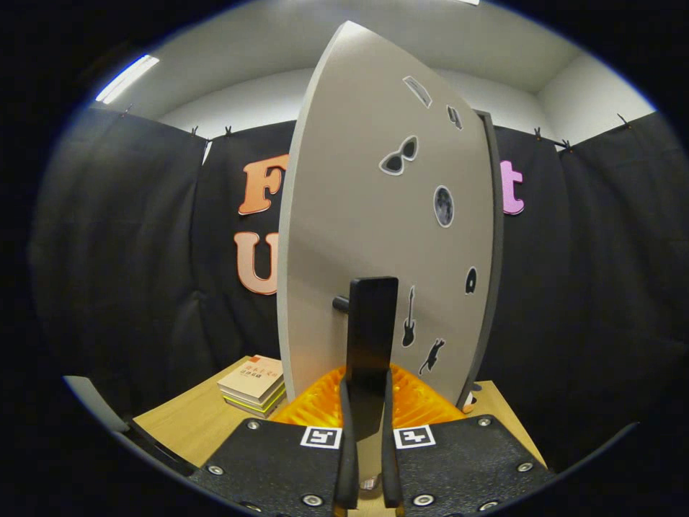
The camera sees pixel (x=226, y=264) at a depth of 92.3 centimetres.
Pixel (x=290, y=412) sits 8.1 centimetres from the camera.
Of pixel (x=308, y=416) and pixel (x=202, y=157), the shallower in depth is pixel (x=308, y=416).
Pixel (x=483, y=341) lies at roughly 28.5 centimetres from the camera.
